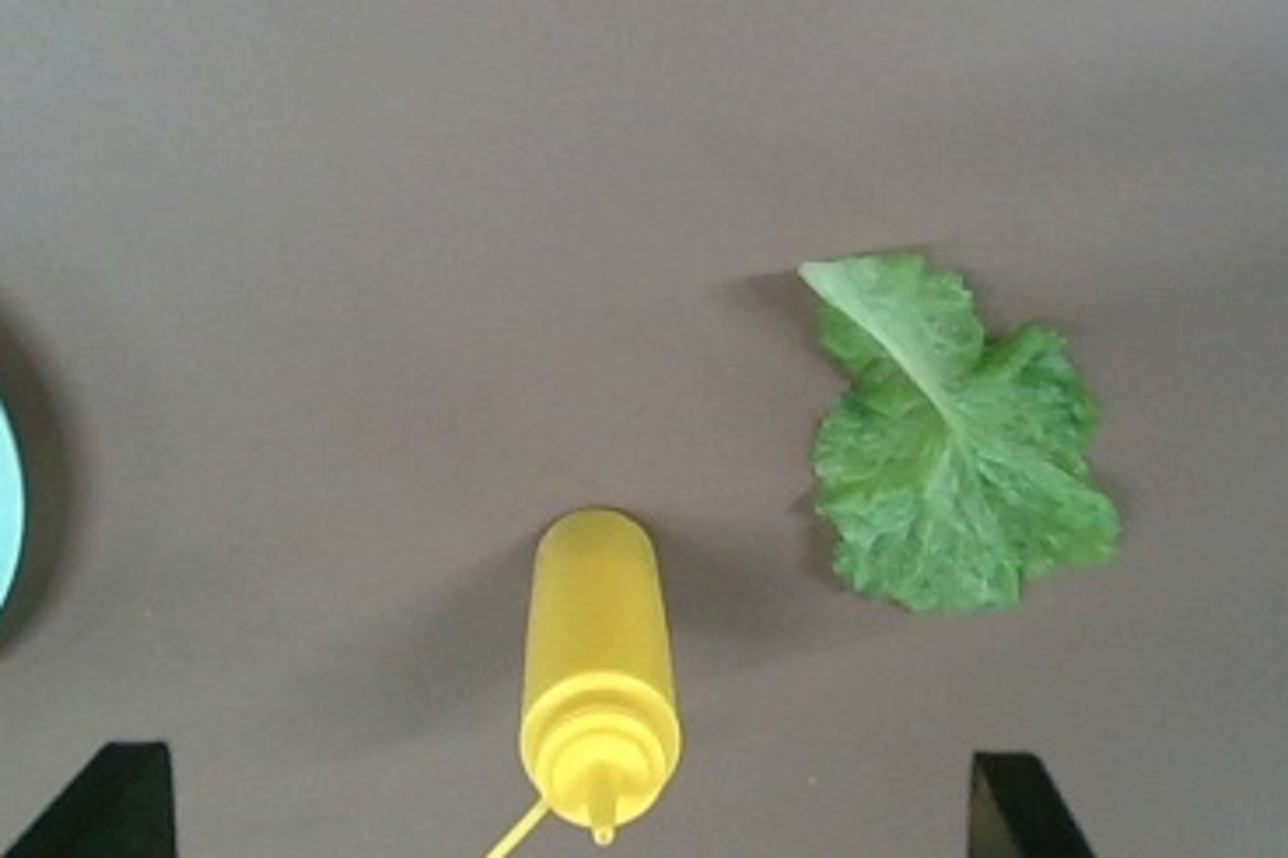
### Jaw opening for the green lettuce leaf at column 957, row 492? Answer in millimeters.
109 millimeters

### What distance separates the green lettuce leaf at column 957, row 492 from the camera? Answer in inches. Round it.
20 inches

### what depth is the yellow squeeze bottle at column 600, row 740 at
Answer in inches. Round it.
15 inches

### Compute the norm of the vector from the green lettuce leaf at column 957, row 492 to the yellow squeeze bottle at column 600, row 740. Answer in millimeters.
192 millimeters

